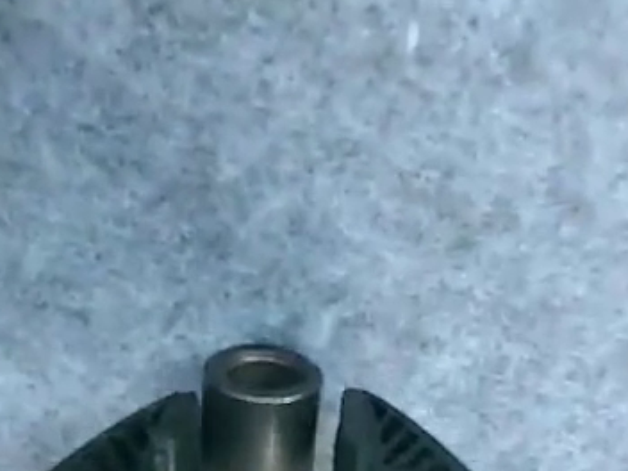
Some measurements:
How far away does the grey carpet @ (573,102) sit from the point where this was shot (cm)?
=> Around 11.6 centimetres.
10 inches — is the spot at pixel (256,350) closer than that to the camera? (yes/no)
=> Yes.
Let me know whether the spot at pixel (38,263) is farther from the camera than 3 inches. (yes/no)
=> Yes.
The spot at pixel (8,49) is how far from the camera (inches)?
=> Around 4.3 inches.
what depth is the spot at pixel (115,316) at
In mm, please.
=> Around 123 millimetres.
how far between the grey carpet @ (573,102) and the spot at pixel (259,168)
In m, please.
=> Around 0.045 metres.
